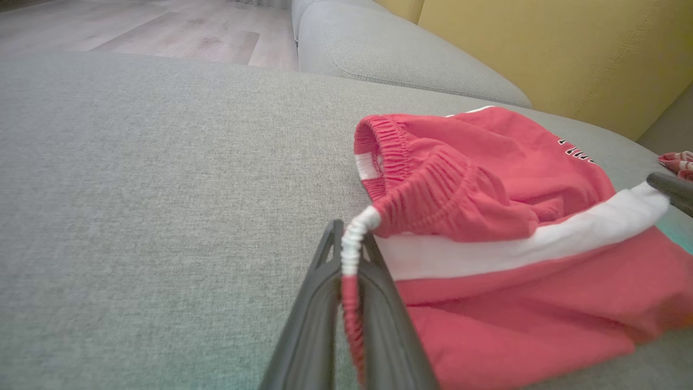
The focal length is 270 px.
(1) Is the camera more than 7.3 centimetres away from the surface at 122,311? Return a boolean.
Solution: true
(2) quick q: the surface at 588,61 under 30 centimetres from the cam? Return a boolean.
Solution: false
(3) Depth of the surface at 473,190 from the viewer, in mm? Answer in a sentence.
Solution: The depth of the surface at 473,190 is 96 millimetres.
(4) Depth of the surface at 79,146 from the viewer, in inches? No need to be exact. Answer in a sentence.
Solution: From the lens, the surface at 79,146 is about 6 inches away.
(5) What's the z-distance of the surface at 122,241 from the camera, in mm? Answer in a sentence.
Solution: The surface at 122,241 lies at roughly 122 millimetres from the camera.
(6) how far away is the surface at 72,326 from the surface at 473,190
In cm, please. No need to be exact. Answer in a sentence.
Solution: The real-world distance between the surface at 473,190 and the surface at 72,326 is approximately 16 centimetres.
